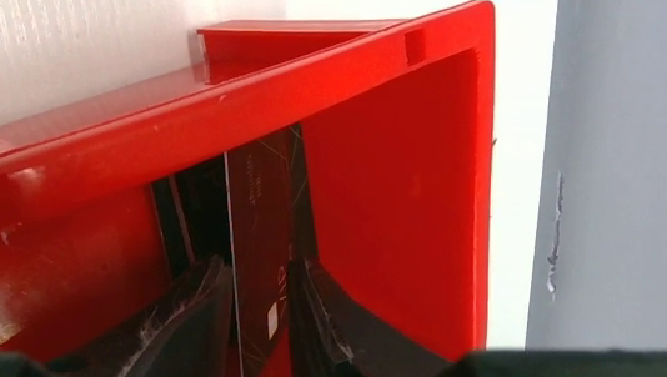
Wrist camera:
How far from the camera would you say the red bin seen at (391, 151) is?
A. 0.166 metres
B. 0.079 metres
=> A. 0.166 metres
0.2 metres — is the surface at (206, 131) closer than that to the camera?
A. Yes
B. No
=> A. Yes
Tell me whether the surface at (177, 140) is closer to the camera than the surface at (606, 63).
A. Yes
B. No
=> A. Yes
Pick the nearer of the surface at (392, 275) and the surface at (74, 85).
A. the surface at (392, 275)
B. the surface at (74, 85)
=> B. the surface at (74, 85)
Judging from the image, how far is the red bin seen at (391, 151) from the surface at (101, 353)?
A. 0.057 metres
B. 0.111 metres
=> B. 0.111 metres
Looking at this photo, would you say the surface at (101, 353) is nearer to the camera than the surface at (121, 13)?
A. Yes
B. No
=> A. Yes
